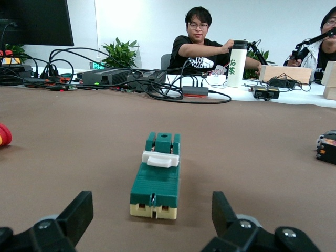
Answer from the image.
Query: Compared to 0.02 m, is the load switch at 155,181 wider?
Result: yes
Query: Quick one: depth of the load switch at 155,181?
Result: 0.199 m
